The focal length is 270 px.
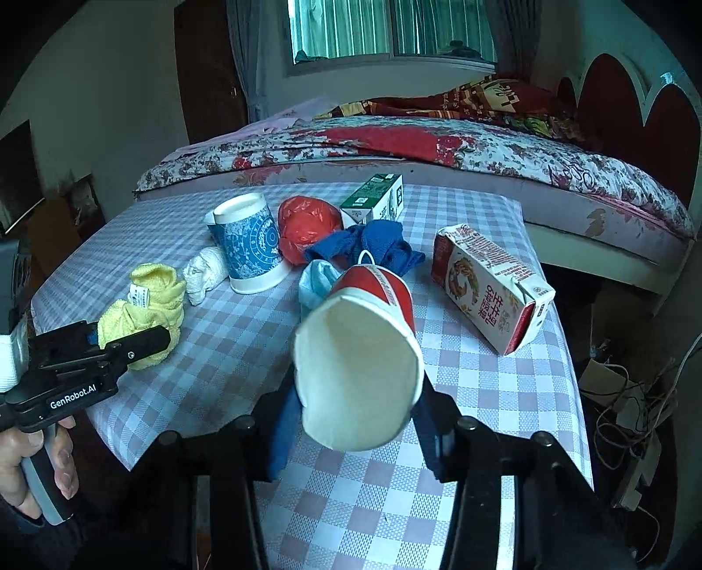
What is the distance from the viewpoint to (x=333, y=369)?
9.6cm

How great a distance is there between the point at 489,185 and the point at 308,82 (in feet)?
6.166

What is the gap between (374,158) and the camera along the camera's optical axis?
0.501 metres

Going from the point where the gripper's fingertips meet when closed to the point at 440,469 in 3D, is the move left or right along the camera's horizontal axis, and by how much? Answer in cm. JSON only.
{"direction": "right", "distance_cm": 2.5}

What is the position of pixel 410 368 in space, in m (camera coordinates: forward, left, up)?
(0.089, -0.020, -0.023)

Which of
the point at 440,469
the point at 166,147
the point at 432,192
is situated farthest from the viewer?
the point at 166,147

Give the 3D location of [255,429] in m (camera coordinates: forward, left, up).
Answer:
(0.072, 0.030, -0.039)

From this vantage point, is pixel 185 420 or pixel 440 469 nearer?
pixel 440 469

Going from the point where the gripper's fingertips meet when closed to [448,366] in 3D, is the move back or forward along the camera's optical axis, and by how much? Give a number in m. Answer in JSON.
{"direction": "forward", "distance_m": 0.045}

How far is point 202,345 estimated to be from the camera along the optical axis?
20.9 centimetres

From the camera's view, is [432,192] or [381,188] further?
[432,192]

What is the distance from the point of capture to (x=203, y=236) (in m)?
0.385

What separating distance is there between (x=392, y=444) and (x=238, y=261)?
203 mm

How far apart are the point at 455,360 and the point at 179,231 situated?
0.502m

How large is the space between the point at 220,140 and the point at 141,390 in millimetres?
1037

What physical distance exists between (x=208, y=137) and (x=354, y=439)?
285.0 centimetres

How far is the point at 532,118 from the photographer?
79.7 centimetres

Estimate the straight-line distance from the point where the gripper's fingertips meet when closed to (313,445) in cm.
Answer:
5.6

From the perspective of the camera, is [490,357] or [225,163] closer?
[490,357]

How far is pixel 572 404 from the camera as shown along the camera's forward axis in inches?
5.21

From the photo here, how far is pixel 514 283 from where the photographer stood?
15.4 cm

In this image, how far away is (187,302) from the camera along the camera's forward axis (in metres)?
0.258

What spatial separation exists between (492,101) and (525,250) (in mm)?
1163

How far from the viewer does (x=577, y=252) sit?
47.9 cm

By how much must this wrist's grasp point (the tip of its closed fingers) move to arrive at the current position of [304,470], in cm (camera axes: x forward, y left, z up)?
(0.1, 2.9, -5.9)

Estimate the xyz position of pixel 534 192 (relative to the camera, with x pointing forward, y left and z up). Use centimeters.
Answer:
(42.8, -37.1, 22.6)

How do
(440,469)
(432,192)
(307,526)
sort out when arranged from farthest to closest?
1. (432,192)
2. (307,526)
3. (440,469)
